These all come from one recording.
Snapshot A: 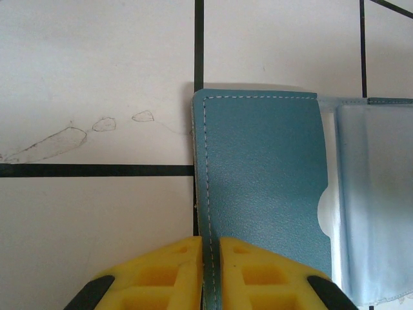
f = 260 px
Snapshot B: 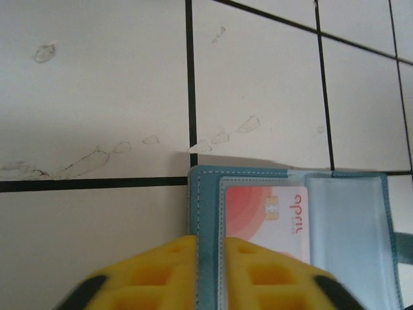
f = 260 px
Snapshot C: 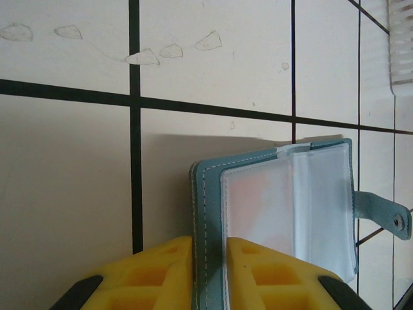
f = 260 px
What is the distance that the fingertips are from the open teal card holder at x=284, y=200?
From the end effector fingertips to the open teal card holder at x=284, y=200 it is 0.050 m.
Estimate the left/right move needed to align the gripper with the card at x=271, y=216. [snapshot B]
In the left-right direction, the card at x=271, y=216 is displaced from the claw by 0.028 m right.
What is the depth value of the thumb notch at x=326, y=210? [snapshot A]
The range from the camera to the thumb notch at x=326, y=210 is 0.116 m.
